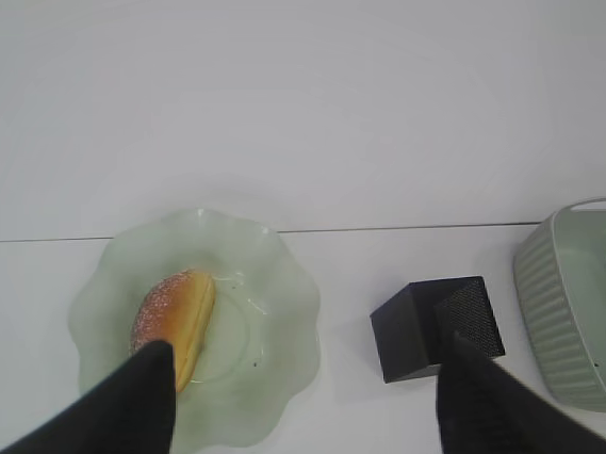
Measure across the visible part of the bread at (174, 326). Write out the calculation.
True size ≈ 6.2 cm
Edge pixels: (137, 314), (204, 336)
Size in pixels = √((204 − 137)² + (336 − 314)²) = 71 px
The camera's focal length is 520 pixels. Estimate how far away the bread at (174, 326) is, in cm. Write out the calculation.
Depth = focal length × true size ÷ size in pixels = 520 × 6.2 ÷ 71 = 45.4 cm
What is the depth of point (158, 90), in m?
0.61
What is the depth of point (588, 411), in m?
0.56
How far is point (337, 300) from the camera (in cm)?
55.6
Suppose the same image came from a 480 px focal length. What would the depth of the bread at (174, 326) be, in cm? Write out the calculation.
Depth = focal length × true size ÷ size in pixels = 480 × 6.2 ÷ 71 = 41.9 cm
